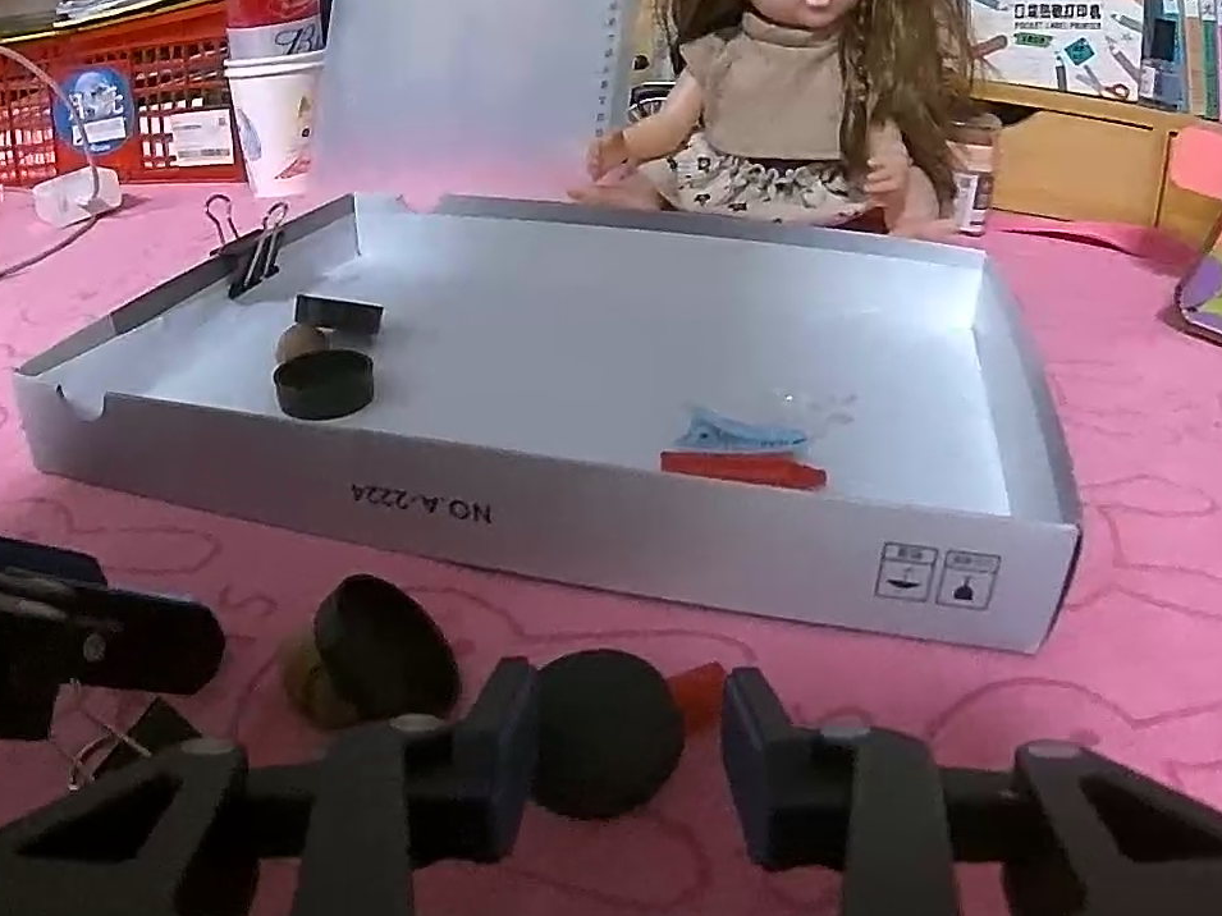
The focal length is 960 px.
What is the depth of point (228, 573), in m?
0.229
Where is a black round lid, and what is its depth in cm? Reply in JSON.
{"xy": [608, 733], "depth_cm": 15.6}
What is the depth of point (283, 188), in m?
0.616
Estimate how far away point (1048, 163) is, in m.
0.549
